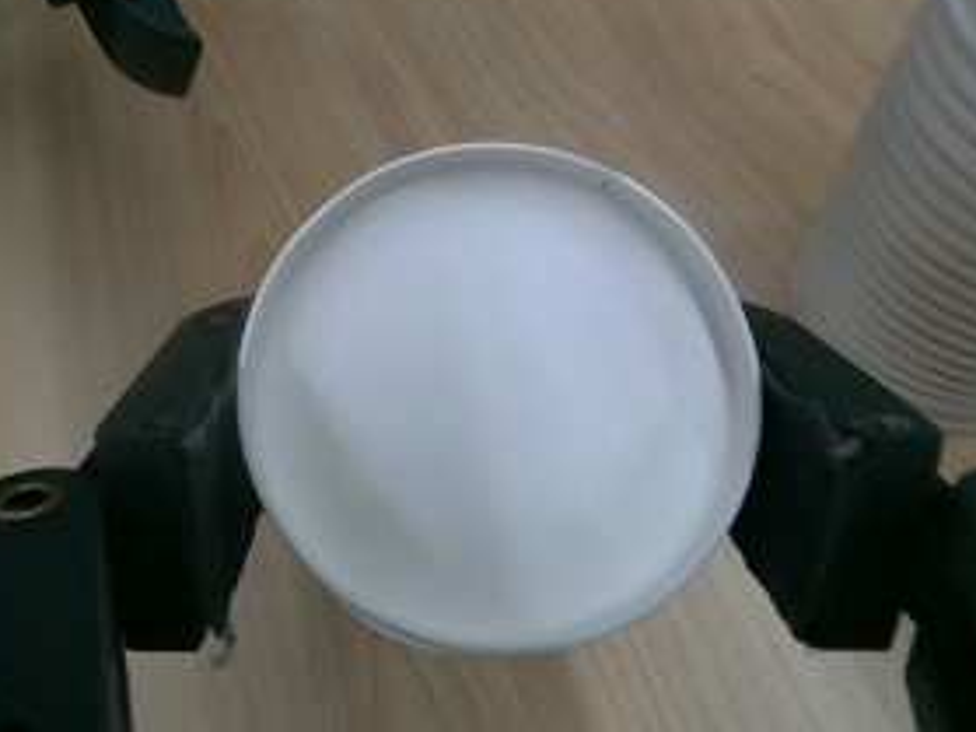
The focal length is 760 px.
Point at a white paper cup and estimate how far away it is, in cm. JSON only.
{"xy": [498, 369], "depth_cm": 8.1}
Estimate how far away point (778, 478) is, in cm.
7.9
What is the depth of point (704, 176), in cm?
24.0
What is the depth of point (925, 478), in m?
0.069
